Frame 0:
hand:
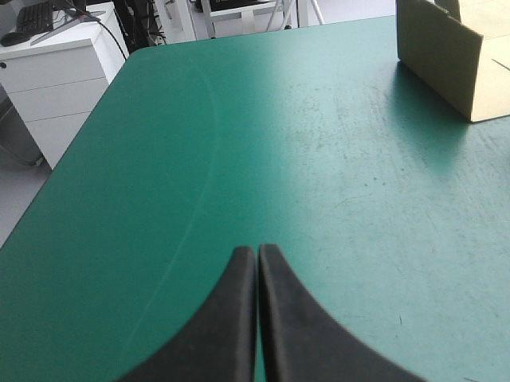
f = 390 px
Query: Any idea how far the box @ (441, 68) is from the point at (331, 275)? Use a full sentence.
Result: distance from the box @ (441, 68) to the point at (331, 275) is roughly 11.8 inches
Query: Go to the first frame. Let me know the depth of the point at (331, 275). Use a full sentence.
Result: The camera is separated from the point at (331, 275) by 12.4 inches.
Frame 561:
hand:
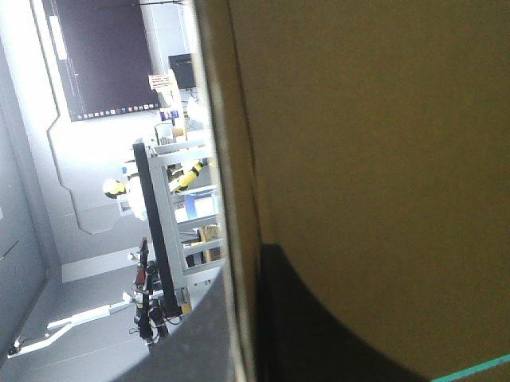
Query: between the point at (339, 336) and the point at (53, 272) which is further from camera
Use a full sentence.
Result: Comparing the point at (339, 336) with the point at (53, 272), the object at greater depth is the point at (53, 272).
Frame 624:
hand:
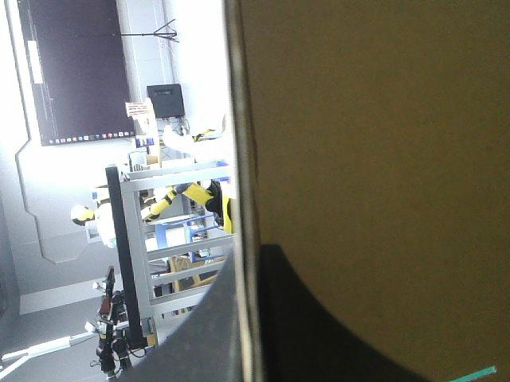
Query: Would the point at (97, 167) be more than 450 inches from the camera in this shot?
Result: No
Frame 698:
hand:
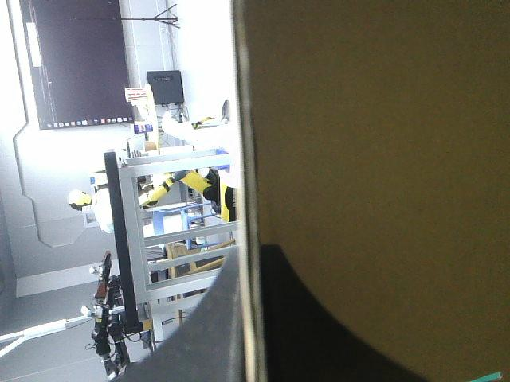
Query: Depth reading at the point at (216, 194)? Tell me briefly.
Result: The depth of the point at (216, 194) is 152.5 inches.
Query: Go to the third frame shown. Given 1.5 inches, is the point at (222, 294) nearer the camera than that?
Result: No
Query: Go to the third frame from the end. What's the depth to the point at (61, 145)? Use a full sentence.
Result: The distance between the lens and the point at (61, 145) is 195.5 inches.
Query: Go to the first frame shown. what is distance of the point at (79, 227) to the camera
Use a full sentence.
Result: The point at (79, 227) appears at a camera distance of 15.7 inches.
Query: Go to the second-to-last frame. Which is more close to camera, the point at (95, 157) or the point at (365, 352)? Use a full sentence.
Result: Of the point at (95, 157) and the point at (365, 352), the shallower in depth is the point at (365, 352).
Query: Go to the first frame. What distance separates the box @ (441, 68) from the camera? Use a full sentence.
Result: The distance from the camera to the box @ (441, 68) is 18.4 inches.
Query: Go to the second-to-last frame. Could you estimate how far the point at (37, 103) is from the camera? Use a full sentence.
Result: The range from the camera to the point at (37, 103) is 186.9 inches.
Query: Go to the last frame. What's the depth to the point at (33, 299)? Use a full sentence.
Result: Along the camera's viewing axis, the point at (33, 299) is 196.0 inches out.
